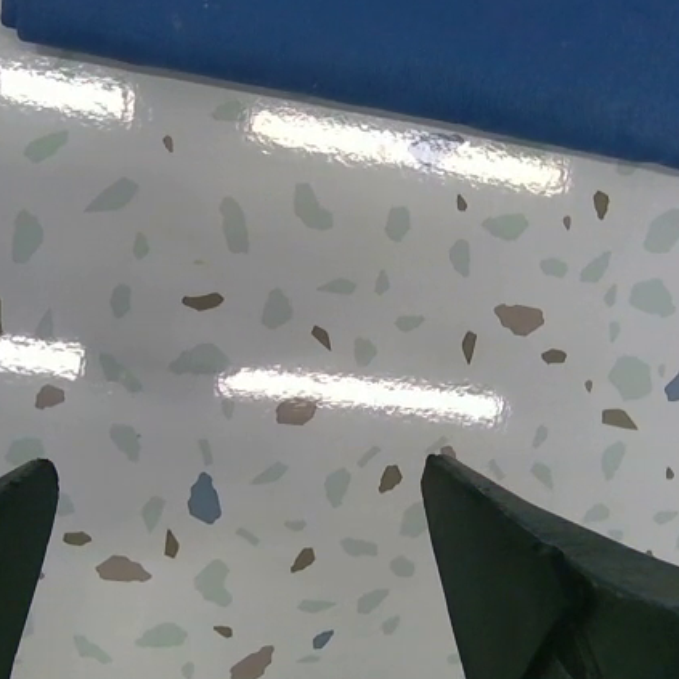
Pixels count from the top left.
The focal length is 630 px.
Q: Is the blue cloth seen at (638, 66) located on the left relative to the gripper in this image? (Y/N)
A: N
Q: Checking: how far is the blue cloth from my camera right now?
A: 20.7 centimetres
